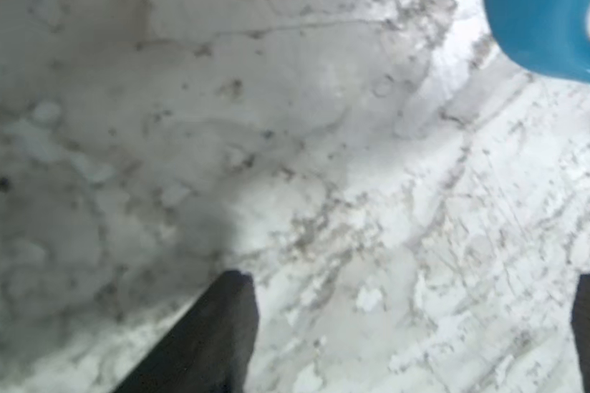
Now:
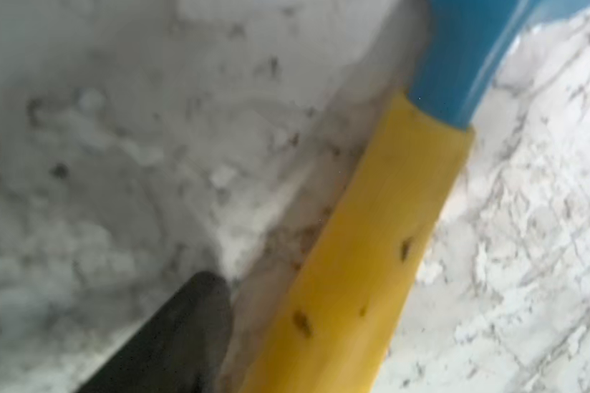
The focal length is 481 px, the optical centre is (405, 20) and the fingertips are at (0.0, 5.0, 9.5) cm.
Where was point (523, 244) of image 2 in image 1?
[460, 272]
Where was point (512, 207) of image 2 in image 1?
[451, 235]
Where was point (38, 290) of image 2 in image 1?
out of view
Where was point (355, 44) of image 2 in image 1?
[317, 71]
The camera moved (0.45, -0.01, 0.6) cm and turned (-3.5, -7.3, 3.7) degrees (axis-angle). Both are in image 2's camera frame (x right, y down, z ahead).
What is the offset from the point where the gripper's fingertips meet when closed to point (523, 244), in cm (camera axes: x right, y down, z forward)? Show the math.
Same point in image 1: (460, 272)
Lens distortion: small, but non-square pixels can throw off triangulation
Depth ~ 12.5 cm
Right of the camera ~ 3.0 cm
Down from the camera ~ 5.5 cm
From the fingertips = (right, down, depth) - fingertips = (3.0, 5.5, 12.5) - (0.0, 5.0, 9.5) = (3.0, 0.5, 3.0) cm
Is that point where the fingertips would close? no
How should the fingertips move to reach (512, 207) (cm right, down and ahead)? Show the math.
Same point in image 1: (451, 235)
Lens distortion: small
With the camera's turn undone = (451, 235) rotated by (3.5, 7.3, -3.7) degrees = (525, 200)
Disparity in x = 525 - 512 = 13 px
Pixels from centre = 525 - 405 = 120 px
Depth = (focal length * move right - pixels from centre * move ahead) / disparity = (481 * 0.45 - 120 * 0.6) / 13 = (216.45 - 72) / 13 = 144.45 / 13 = 11.1 cm
Right of the camera ~ 2.4 cm
Down from the camera ~ 4.0 cm
From the fingertips = (right, down, depth) - fingertips = (2.4, 4.0, 11.1) - (0.0, 5.0, 9.5) = (2.4, -1.0, 1.6) cm
Is that point where the fingertips would close? no
